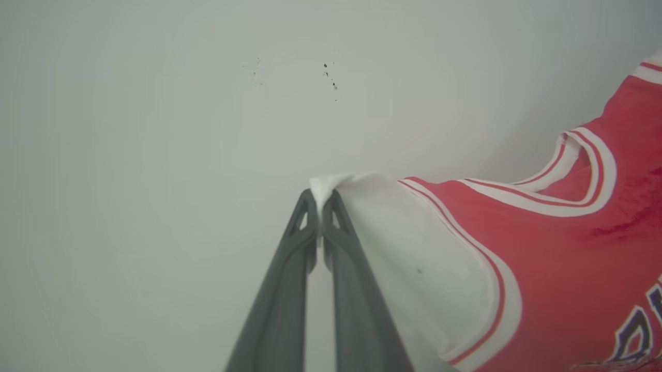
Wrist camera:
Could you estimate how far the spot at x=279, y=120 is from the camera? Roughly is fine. Approximately 36 cm
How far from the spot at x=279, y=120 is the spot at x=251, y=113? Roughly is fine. Approximately 4 cm
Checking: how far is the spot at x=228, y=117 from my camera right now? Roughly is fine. Approximately 35 cm
